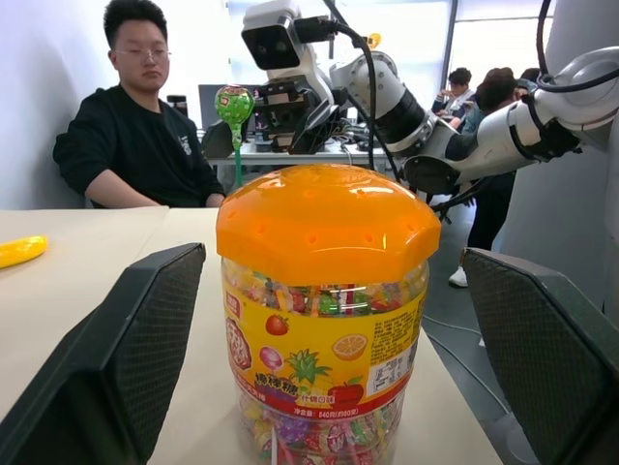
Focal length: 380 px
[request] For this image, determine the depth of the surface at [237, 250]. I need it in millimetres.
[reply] 204
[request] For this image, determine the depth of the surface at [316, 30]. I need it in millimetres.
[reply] 312
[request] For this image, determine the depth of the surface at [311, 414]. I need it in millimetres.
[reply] 222
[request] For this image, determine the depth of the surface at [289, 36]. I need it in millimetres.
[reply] 309
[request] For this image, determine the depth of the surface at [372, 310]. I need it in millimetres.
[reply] 196
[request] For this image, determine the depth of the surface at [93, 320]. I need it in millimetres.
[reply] 62
